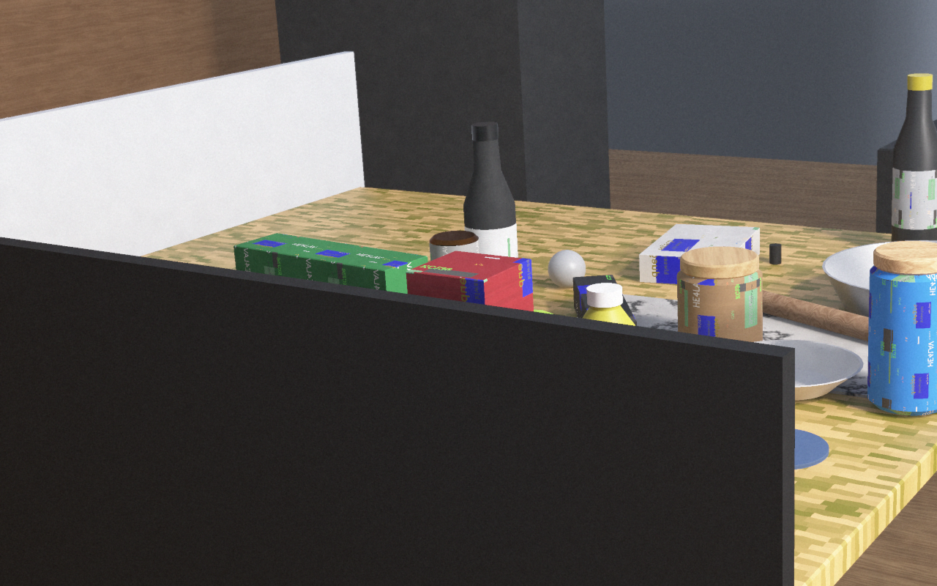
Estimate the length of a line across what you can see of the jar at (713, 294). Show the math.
True size ≈ 8.6 cm
Opposite edges: (677, 294), (762, 294)
Apparent size = 762 − 677 = 85 px
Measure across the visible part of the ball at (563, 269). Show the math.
True size ≈ 4.6 cm
Opposite edges: (552, 281), (579, 255)
Apparent size = √((579 − 552)² + (281 − 255)²) = 37 px
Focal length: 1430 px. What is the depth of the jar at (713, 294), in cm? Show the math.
Depth = focal length × true size / apparent size = 1430 × 8.6 / 85 = 144.7 cm
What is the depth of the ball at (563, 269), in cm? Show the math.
Depth = focal length × true size / apparent size = 1430 × 4.6 / 37 = 177.8 cm
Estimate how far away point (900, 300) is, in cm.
127.4
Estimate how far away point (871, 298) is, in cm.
130.4
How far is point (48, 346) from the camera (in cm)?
134.8
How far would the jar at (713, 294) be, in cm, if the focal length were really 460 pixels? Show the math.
Depth = focal length × true size / apparent size = 460 × 8.6 / 85 = 46.5 cm
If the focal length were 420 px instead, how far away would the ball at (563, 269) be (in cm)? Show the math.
Depth = focal length × true size / apparent size = 420 × 4.6 / 37 = 52.2 cm
